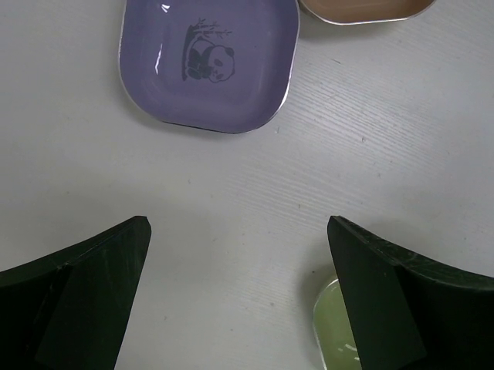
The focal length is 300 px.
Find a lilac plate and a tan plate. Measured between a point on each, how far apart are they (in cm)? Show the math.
Lilac plate: at (206, 63), depth ≈ 28.0 cm
Tan plate: at (336, 11), depth ≈ 28.1 cm
Gap in the image plane ≈ 13.2 cm
Depth gap = 28.1 − 28.0 = 0.1 cm
Distance = √(gap in the image plane² + depth gap²) = √(13.2² + 0.1²) = 13.2 cm
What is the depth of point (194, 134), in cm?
29.0
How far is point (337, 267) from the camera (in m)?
0.139
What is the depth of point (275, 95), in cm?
27.4
